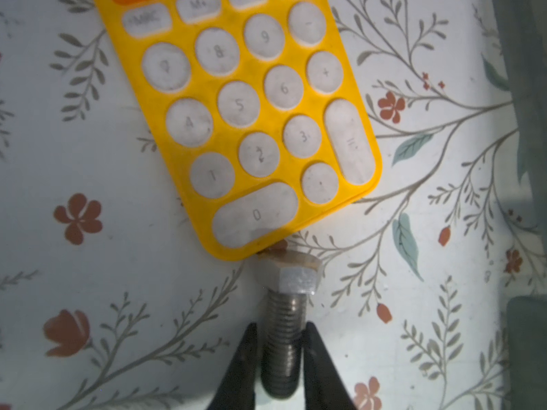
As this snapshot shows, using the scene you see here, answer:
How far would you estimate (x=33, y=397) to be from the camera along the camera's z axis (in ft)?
0.277

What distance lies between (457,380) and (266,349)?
0.342 ft

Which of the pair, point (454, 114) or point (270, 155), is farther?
point (454, 114)

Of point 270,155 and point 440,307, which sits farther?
point 440,307

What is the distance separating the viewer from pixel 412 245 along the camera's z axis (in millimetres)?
114

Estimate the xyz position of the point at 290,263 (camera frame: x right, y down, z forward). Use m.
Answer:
(0.006, 0.020, 0.083)

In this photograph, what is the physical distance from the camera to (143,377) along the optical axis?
91 mm

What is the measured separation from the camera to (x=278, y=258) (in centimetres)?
8.7

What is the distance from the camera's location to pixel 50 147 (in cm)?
9.0

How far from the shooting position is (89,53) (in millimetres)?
94

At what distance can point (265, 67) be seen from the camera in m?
0.092

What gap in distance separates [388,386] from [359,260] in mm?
58

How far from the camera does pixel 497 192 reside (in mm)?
125

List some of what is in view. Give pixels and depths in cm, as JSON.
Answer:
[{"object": "calculator", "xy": [247, 117], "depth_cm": 9.0}, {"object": "screw", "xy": [289, 284], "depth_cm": 7.9}]

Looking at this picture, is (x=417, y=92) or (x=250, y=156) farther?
(x=417, y=92)

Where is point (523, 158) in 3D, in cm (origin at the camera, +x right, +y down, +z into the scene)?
(14.6, -2.6, 13.0)

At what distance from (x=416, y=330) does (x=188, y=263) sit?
0.113 meters

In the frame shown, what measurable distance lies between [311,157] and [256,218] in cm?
3.3
